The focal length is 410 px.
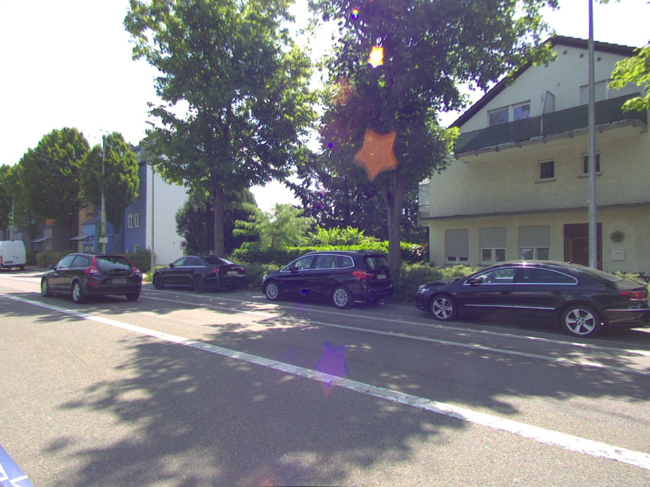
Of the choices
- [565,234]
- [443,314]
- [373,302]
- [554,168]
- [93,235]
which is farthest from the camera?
[93,235]

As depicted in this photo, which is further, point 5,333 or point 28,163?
point 28,163

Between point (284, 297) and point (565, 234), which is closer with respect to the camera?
point (284, 297)

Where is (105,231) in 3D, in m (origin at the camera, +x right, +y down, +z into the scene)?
(-19.80, -1.03, 35.75)

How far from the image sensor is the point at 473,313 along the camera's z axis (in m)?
9.19

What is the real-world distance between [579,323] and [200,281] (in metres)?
12.3

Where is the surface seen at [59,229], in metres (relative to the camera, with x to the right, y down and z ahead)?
(-26.45, -1.35, 39.32)

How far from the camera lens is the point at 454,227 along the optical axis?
2057cm

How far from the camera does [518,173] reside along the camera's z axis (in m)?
18.4

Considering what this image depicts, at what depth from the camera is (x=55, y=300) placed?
11.8 meters

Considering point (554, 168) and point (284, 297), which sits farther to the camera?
point (554, 168)

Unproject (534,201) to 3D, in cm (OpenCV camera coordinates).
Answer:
(902, -176, 1789)

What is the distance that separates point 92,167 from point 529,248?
1272 inches

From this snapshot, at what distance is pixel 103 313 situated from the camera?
30.2ft

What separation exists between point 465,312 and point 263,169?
45.8ft

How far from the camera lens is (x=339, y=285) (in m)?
11.7

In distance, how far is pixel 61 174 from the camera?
3632 centimetres

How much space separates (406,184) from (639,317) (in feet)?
25.0

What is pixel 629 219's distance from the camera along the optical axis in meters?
15.5

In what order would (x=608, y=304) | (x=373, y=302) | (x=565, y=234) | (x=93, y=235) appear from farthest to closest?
(x=93, y=235) → (x=565, y=234) → (x=373, y=302) → (x=608, y=304)

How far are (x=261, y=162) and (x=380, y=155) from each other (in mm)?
8016

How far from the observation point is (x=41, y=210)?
121 feet

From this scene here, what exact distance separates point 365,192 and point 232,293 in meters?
24.6
